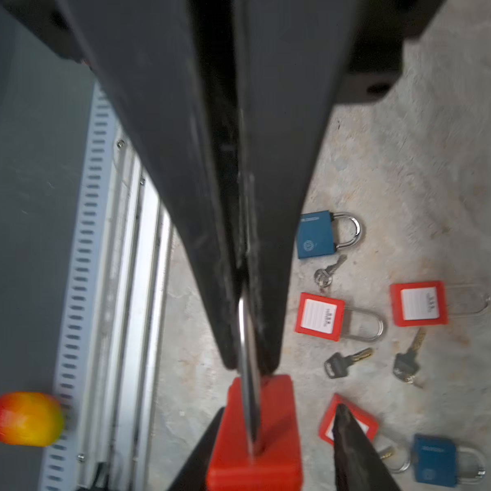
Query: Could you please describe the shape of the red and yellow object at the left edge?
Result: Rounded, like a ball or fruit.
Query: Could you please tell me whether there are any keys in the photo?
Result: Yes, there are.
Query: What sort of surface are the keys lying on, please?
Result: A mottled grey, concrete-like surface.
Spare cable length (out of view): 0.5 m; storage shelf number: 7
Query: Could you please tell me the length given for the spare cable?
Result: The spare cable's length is given as 0.5 m.
